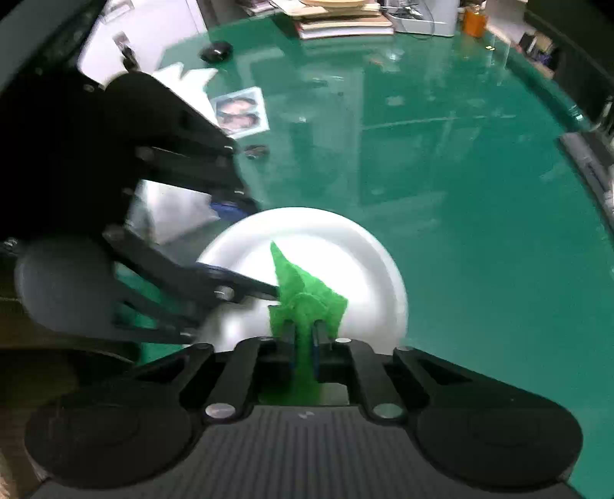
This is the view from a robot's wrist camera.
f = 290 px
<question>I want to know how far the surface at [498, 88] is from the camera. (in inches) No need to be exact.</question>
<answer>10 inches, roughly.</answer>
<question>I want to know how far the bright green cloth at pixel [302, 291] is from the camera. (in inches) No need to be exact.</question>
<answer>6 inches, roughly.</answer>
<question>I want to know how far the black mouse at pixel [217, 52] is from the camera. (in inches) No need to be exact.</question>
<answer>12 inches, roughly.</answer>
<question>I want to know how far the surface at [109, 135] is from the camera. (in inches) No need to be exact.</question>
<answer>4 inches, roughly.</answer>
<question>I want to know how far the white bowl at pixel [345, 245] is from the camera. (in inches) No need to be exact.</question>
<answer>6 inches, roughly.</answer>
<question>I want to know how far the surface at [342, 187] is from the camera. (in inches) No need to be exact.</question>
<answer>9 inches, roughly.</answer>
